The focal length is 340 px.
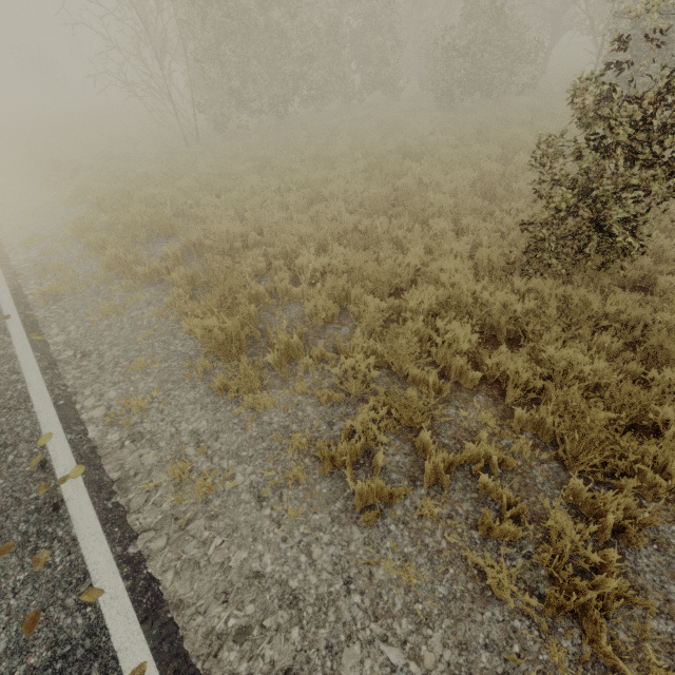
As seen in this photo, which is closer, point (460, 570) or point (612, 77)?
point (460, 570)

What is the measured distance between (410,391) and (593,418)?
1.50m

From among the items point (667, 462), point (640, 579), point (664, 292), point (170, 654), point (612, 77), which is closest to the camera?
point (170, 654)

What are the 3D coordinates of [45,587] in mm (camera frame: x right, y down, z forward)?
(-2199, 1889, 2545)

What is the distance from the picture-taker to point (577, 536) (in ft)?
7.55

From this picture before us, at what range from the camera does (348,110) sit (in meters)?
16.8

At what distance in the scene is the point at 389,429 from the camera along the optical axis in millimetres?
3520

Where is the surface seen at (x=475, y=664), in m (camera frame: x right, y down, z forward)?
(0.90, 2.13, 2.20)

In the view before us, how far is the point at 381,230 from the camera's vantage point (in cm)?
666

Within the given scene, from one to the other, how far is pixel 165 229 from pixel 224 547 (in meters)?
7.02

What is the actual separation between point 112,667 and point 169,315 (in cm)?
422

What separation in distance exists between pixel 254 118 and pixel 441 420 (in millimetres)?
19139

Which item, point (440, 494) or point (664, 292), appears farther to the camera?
point (664, 292)

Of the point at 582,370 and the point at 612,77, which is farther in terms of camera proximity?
the point at 612,77

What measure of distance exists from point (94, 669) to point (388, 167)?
9976 millimetres

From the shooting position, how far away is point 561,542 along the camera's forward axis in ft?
8.19

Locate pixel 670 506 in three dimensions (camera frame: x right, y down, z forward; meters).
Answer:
(2.82, 1.43, 2.86)

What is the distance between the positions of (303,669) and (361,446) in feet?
5.15

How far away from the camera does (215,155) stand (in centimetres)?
1234

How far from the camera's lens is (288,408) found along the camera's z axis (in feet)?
12.5

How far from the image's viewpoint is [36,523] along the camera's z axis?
9.55ft

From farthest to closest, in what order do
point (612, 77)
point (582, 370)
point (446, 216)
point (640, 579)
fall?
point (612, 77)
point (446, 216)
point (582, 370)
point (640, 579)

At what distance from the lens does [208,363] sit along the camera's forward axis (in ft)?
14.4
